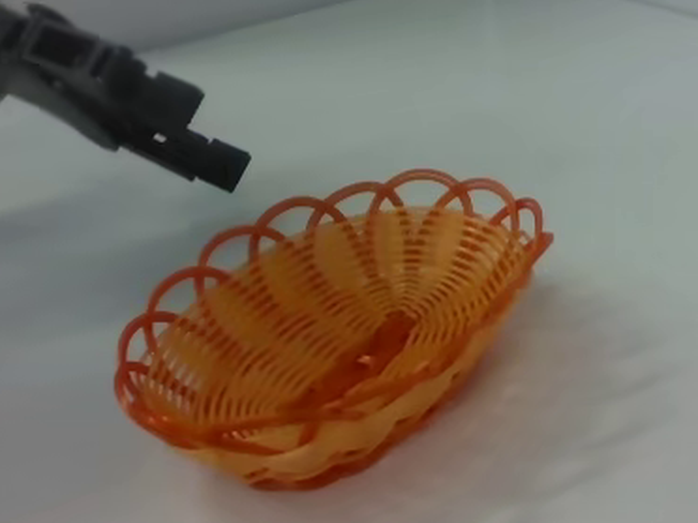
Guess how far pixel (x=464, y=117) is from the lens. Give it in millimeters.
648 millimeters.
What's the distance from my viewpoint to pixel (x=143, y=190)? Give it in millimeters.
624 millimeters.
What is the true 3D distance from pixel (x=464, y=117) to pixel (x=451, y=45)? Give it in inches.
5.4 inches.
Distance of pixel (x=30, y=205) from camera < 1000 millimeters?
Yes.
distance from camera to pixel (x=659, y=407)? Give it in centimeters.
38.0 centimeters.
